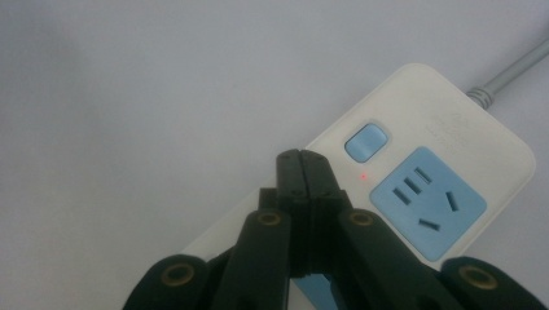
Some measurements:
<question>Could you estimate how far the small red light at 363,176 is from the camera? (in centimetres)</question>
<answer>11.4</answer>
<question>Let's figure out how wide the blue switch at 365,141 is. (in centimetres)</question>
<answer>1.1</answer>
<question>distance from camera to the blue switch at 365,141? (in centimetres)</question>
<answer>11.9</answer>
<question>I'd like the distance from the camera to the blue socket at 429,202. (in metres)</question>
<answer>0.110</answer>
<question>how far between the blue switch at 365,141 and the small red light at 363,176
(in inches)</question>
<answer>0.6</answer>
